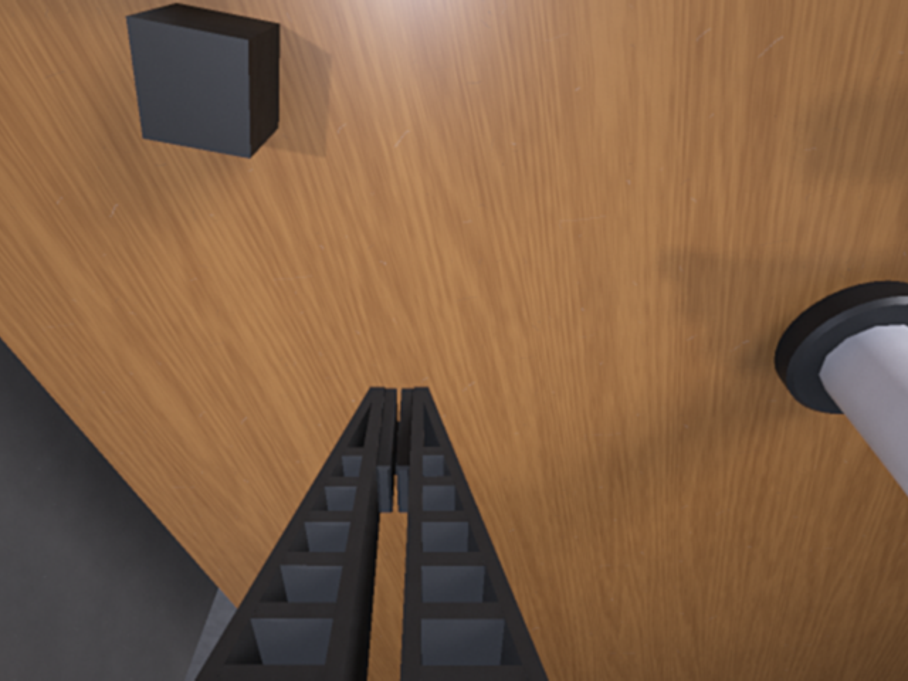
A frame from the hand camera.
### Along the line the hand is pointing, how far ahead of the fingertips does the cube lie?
163 millimetres

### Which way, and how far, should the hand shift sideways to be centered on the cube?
left by 86 millimetres

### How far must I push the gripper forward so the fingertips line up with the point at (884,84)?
195 millimetres

